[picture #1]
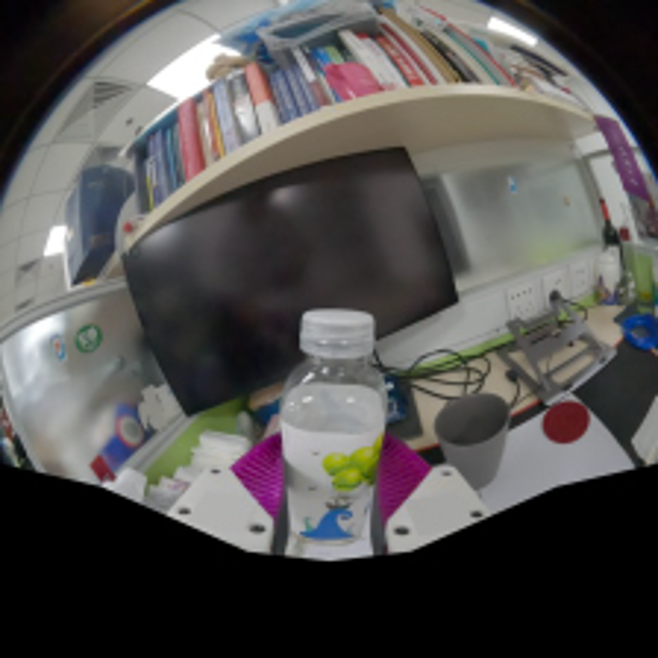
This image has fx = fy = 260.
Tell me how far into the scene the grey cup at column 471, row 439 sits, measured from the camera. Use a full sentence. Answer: The estimated depth of the grey cup at column 471, row 439 from the camera is 26.7 cm.
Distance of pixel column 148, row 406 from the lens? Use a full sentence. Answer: From the look of it, pixel column 148, row 406 is 33.1 cm from the camera.
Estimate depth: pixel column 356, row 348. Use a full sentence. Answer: From where the picture was taken, pixel column 356, row 348 is about 10.4 cm away.
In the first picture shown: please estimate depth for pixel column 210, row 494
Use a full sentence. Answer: The camera's distance to pixel column 210, row 494 comes out to 7.1 cm.
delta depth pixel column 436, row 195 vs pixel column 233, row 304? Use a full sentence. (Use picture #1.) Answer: Depth-wise, pixel column 436, row 195 exceeds pixel column 233, row 304 by 7.3 cm.
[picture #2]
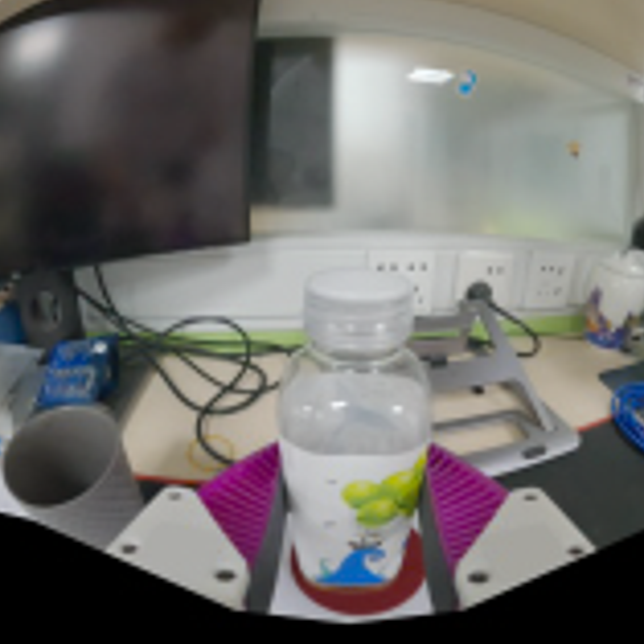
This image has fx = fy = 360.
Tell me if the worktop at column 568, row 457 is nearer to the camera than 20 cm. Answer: no
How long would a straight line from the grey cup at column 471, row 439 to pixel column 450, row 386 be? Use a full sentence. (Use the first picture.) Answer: A string stretched from the grey cup at column 471, row 439 to pixel column 450, row 386 would measure 20.5 cm.
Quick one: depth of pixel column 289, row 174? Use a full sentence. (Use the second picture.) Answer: The image puts pixel column 289, row 174 at a depth of 40.3 cm.
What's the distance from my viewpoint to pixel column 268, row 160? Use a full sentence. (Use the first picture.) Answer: The camera depth at pixel column 268, row 160 is 29.3 cm.
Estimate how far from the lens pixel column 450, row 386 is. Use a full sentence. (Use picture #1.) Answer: The distance from the camera to pixel column 450, row 386 is 46.1 cm.
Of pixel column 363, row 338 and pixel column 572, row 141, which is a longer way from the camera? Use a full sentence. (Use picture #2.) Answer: Between pixel column 363, row 338 and pixel column 572, row 141, the more distant from the lens is pixel column 572, row 141.
